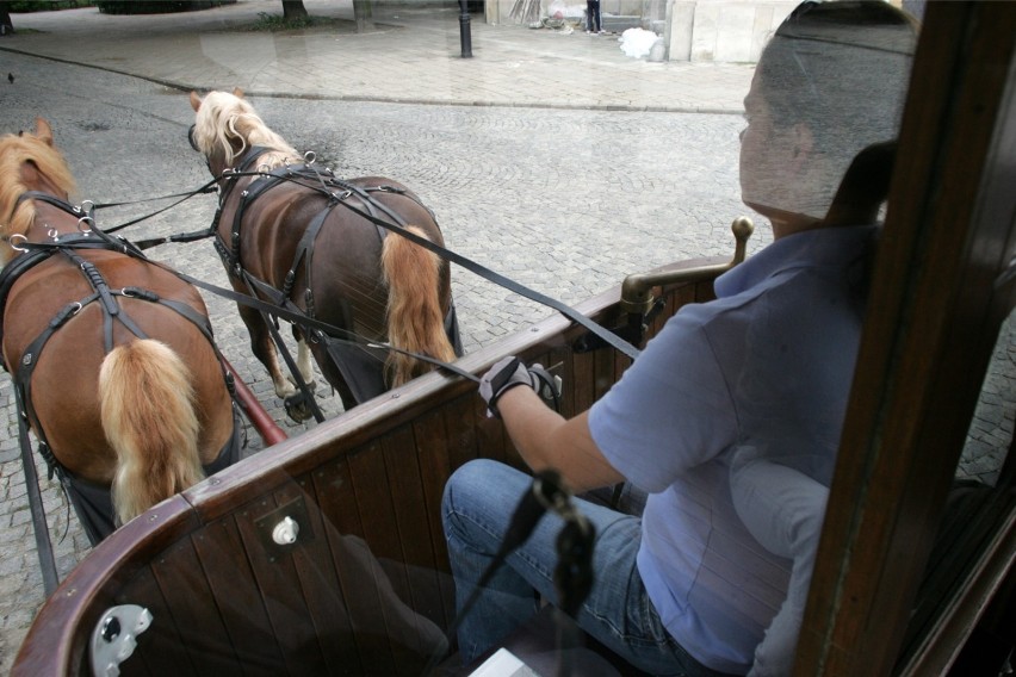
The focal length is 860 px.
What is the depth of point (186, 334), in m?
2.82
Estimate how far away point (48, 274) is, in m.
2.94
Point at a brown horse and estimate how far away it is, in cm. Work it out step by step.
Position in the image: (324, 256)
Edge pixels: (191, 94), (420, 373)
Size in the image = √((420 - 191)² + (373 - 94)²) = 361 px
Physical size ≈ 143.0 cm
Distance from the camera = focal length · physical size / size in the image = 860 · 143.0 / 361 = 340.7 cm
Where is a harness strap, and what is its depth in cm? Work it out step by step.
Position in the image: (464, 264)
Edge pixels: (246, 163), (636, 349)
Size in the image = √((636 - 246)² + (349 - 163)²) = 432 px
Physical size ≈ 126.0 cm
Distance from the camera = focal length · physical size / size in the image = 860 · 126.0 / 432 = 250.8 cm
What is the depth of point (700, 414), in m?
1.52
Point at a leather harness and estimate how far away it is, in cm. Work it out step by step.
Position in the image: (338, 194)
Edge pixels: (249, 149), (385, 390)
Size in the image = √((385 - 249)² + (390 - 149)²) = 277 px
Physical size ≈ 110.1 cm
Distance from the camera = focal length · physical size / size in the image = 860 · 110.1 / 277 = 341.8 cm
